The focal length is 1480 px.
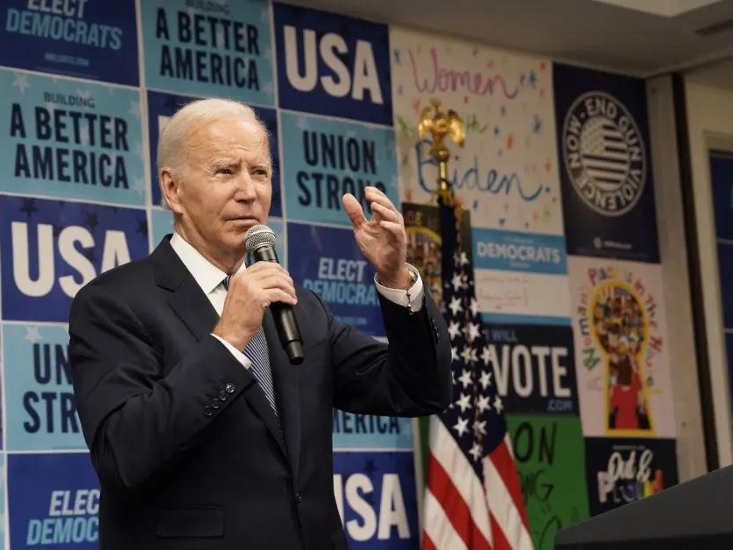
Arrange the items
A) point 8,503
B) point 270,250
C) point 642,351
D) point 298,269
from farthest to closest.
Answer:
point 642,351, point 298,269, point 8,503, point 270,250

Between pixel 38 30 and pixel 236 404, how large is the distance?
2.81 metres

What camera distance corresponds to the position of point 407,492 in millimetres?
5504

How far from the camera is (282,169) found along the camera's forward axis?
17.5 feet

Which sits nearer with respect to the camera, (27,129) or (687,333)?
(27,129)

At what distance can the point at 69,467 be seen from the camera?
4593 millimetres

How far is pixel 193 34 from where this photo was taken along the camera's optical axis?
17.1 ft

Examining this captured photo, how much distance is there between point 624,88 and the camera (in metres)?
6.69

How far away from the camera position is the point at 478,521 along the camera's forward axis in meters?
5.36

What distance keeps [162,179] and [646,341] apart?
167 inches

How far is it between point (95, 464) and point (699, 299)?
4.71 metres

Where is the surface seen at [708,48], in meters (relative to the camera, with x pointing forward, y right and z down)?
(6.39, 1.46, -0.97)

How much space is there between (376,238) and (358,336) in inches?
10.4

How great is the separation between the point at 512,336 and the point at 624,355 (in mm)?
665

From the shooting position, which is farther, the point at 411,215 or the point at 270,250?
the point at 411,215

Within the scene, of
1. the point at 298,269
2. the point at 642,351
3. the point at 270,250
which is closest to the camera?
the point at 270,250

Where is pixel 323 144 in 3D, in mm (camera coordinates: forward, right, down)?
(5490, -159, -483)

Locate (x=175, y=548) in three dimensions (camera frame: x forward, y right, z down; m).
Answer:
(2.21, -0.29, 0.41)

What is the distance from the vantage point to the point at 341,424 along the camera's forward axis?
5332 millimetres

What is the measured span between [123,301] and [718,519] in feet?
3.65

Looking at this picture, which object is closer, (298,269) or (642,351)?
(298,269)

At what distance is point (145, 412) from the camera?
85.0 inches

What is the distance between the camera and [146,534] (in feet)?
7.32
